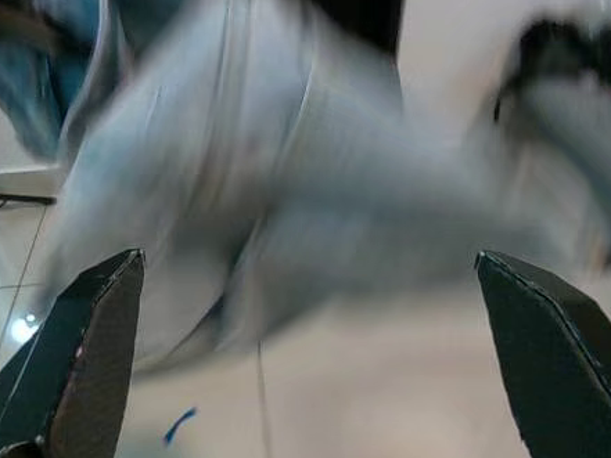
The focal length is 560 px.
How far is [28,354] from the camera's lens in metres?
0.076

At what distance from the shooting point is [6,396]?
0.071m

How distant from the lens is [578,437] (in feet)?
0.266

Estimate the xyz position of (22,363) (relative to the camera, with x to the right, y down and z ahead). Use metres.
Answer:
(-0.038, 0.018, 0.075)

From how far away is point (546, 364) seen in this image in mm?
89

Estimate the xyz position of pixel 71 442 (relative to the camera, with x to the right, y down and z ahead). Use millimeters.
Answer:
(-30, 28, 73)

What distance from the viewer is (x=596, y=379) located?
78 millimetres

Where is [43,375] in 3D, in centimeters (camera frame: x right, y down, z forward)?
(-3.4, 1.9, 7.3)

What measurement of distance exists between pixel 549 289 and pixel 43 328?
0.258 ft

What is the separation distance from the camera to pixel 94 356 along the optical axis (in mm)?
81

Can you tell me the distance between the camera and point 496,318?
0.360 feet

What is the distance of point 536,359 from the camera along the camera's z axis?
92 mm

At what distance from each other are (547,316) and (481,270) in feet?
0.093

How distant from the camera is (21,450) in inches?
2.54
